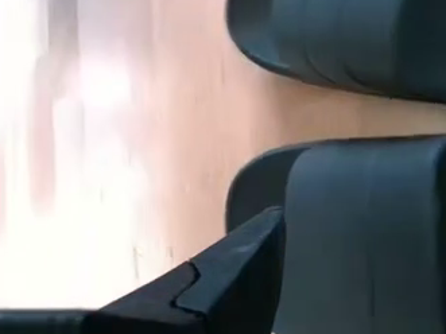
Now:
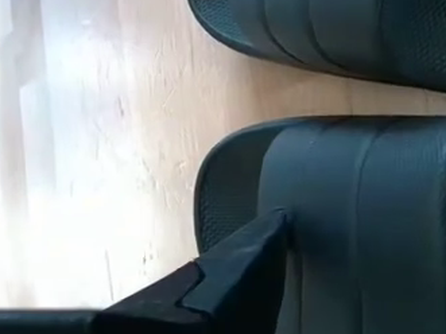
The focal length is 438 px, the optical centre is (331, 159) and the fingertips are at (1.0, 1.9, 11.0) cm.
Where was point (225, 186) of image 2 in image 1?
[254, 201]
